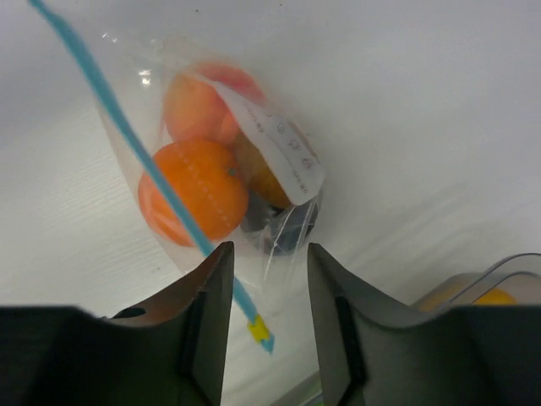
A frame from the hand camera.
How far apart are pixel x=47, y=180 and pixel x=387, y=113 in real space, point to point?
roughly 32.5 cm
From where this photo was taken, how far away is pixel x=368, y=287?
roughly 9.4 cm
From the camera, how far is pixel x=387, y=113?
roughly 31.7 cm
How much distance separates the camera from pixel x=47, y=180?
roughly 30.3 cm
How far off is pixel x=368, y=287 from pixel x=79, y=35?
roughly 35.3 cm
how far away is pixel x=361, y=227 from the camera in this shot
roughly 31.1 cm
